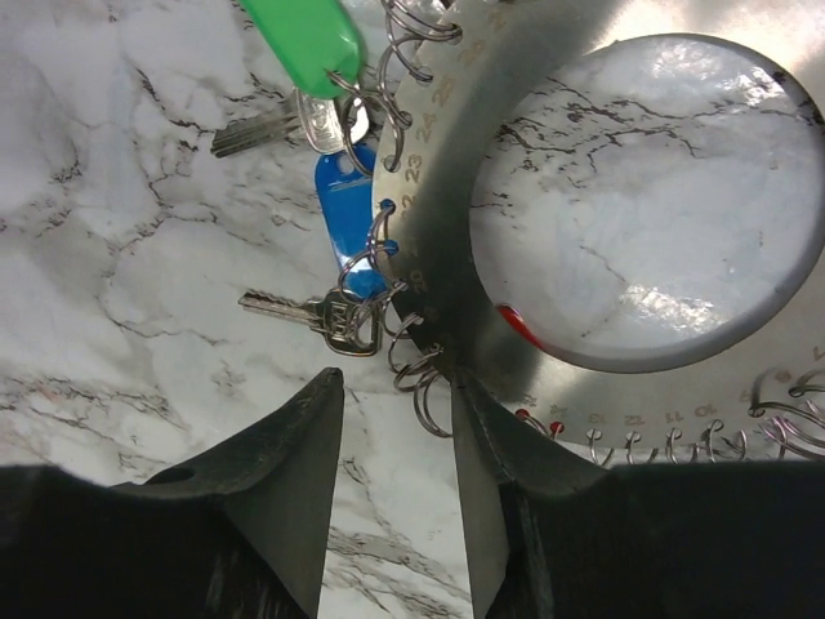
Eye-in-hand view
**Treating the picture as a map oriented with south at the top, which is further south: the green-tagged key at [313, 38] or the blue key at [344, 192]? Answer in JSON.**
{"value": "the green-tagged key"}

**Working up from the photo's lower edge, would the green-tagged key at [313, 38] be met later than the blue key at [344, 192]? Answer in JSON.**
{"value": "yes"}

